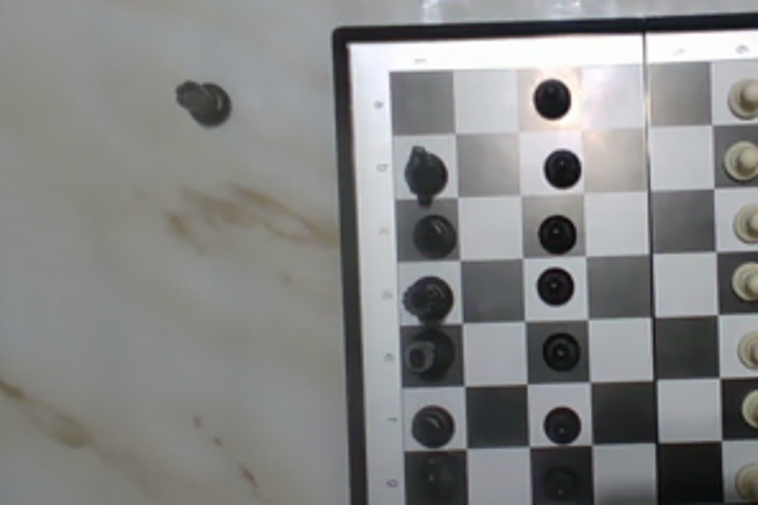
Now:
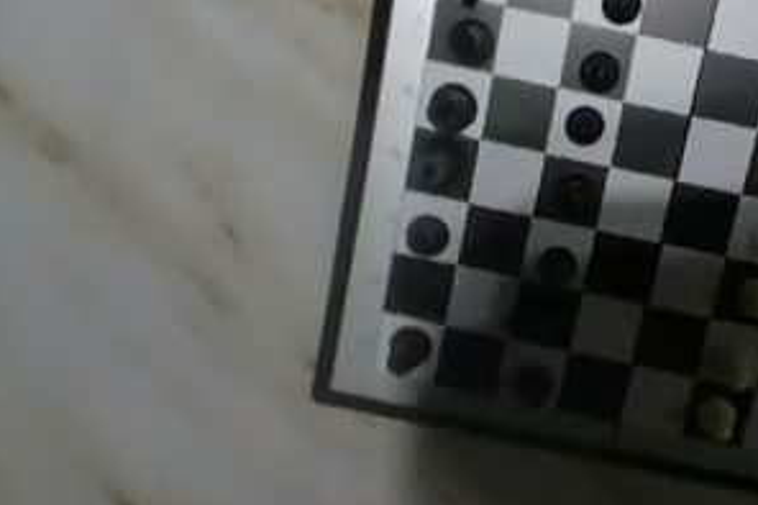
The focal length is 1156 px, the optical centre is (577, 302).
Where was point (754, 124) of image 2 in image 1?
[712, 247]
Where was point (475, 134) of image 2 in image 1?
[456, 319]
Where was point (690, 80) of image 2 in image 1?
[642, 222]
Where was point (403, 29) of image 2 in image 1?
[371, 239]
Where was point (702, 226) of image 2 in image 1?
[690, 354]
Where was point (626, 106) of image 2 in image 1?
[589, 259]
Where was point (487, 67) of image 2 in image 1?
[454, 255]
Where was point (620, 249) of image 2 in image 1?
[618, 395]
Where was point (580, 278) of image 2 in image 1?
[586, 432]
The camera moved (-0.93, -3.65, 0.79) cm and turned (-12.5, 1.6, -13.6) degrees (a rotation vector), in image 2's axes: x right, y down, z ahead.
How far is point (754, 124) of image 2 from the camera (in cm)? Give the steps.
Same point in image 1: (712, 247)
Lens distortion: small
Without the rotation = (712, 247) rotated by (12.5, -1.6, 13.6) degrees = (723, 21)
Shift in y = 21 - 124 = -103 px
Pixels from centre = 21 - 302 = -281 px
Depth = (focal length × move down - pixels from centre × move ahead) / shift = (1156 × (-3.65) - (-281) × 0.79) / (-103) = (-4219.4 - (-221.99)) / (-103) = -3997.41 / (-103) = 38.8 cm
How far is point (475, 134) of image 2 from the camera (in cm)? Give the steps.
Same point in image 1: (456, 319)
Lens distortion: small
Without the rotation = (456, 319) rotated by (12.5, -1.6, 13.6) degrees = (450, 31)
Shift in y = 31 - 134 = -103 px
Pixels from centre = 31 - 302 = -271 px
Depth = (focal length × move down - pixels from centre × move ahead) / shift = (1156 × (-3.65) - (-271) × 0.79) / (-103) = (-4219.4 - (-214.09)) / (-103) = -4005.31 / (-103) = 38.9 cm
